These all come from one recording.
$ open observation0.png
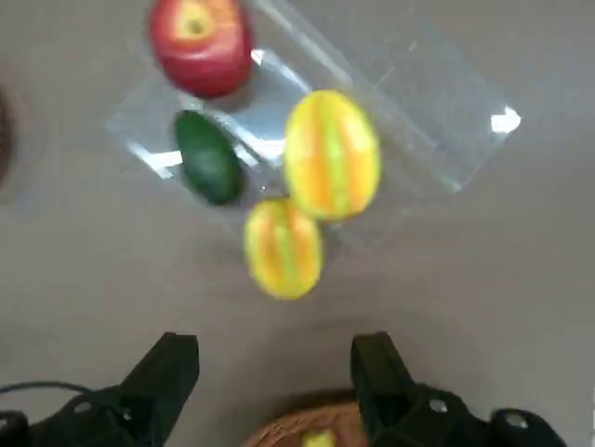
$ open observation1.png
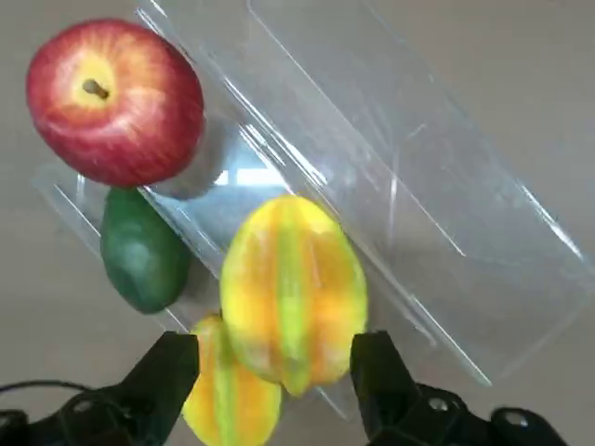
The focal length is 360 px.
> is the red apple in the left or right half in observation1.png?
left
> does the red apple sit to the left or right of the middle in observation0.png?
left
